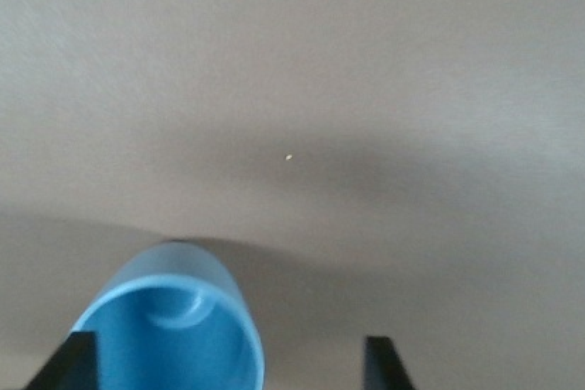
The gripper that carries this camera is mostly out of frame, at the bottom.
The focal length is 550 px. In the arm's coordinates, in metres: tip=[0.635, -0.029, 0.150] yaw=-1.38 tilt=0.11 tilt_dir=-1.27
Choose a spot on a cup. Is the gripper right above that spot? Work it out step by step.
Cup: at (180, 353)
Spot straight below the gripper: (222, 294)
Offset right in the picture ≈ -0.022 m
Offset up in the picture ≈ -0.046 m
Picture right, in the arm's axes = (cos(yaw), sin(yaw)) = (cos(-1.38), sin(-1.38)) = (0.190, -0.982)
Picture up, in the arm's axes = (-sin(yaw), cos(yaw)) = (0.982, 0.190)
Move = offset right × picture right + offset up × picture up = -0.022 × (0.190, -0.982) + (-0.046) × (0.982, 0.190) = (-0.049, 0.013) m
New position = tip + move = (0.635, -0.029) + (-0.049, 0.013) = (0.586, -0.016) m
Distance to move = √((-0.049)² + 0.013²) = 0.051 m
Lined up (within 0.02 m)? 0.051 ≥ 0.02, so no
